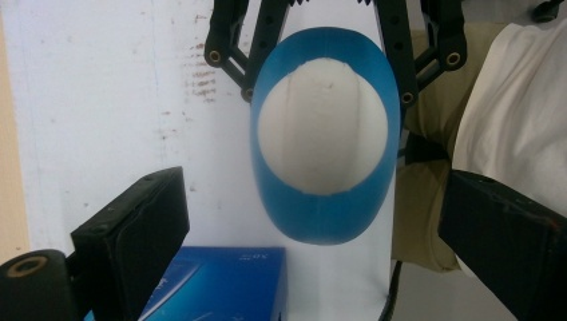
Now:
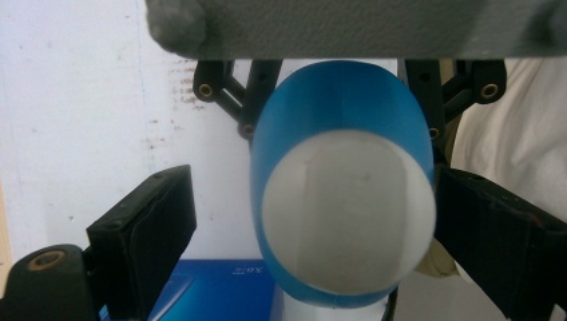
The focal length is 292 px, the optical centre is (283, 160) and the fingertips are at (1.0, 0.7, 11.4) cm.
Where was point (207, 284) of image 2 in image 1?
[214, 268]
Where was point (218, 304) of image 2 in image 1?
[225, 285]
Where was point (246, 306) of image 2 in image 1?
[252, 288]
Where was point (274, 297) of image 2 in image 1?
[279, 280]
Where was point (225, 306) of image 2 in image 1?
[232, 287]
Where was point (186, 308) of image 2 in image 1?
[194, 288]
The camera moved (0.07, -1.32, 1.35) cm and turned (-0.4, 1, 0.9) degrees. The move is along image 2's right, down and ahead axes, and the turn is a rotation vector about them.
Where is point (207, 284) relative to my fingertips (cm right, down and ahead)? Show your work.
Match in image 1: (214, 268)
Lens distortion: small
Corrected for the turn = (214, 268) rotated by (0.4, -1, -0.9) degrees = (210, 267)
Shift in y = 267 - 284 = -17 px
Pixels from centre = 267 - 160 = 107 px
Depth = (focal length * move down - pixels from centre * move ahead) / shift = (292 * (-1.32) - 107 * 1.35) / (-17) = (-385.44 - 144.45) / (-17) = -529.89 / (-17) = 31.2 cm
Right of the camera = (x - centre x) * depth / focal length = (207 - 283) * 31.2 / 292 = -8.1 cm
Down from the camera = (y - centre y) * depth / focal length = (284 - 160) * 31.2 / 292 = 13.2 cm
Offset = (right, down, depth) - fingertips = (-8.1, 13.2, 31.2) - (1.0, 0.7, 11.4) = (-9.1, 12.5, 19.8) cm
Is that point where the fingertips would close? no
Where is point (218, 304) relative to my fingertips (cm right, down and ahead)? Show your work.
Match in image 1: (225, 285)
Lens distortion: small
Corrected for the turn = (225, 285) rotated by (0.4, -1, -0.9) degrees = (222, 284)
Shift in y = 284 - 304 = -20 px
Pixels from centre = 284 - 160 = 124 px
Depth = (focal length * move down - pixels from centre * move ahead) / shift = (292 * (-1.32) - 124 * 1.35) / (-20) = (-385.44 - 167.4) / (-20) = -552.84 / (-20) = 27.6 cm
Right of the camera = (x - centre x) * depth / focal length = (218 - 283) * 27.6 / 292 = -6.1 cm
Down from the camera = (y - centre y) * depth / focal length = (304 - 160) * 27.6 / 292 = 13.6 cm
Offset = (right, down, depth) - fingertips = (-6.1, 13.6, 27.6) - (1.0, 0.7, 11.4) = (-7.1, 12.9, 16.2) cm
Is that point where the fingertips would close? no
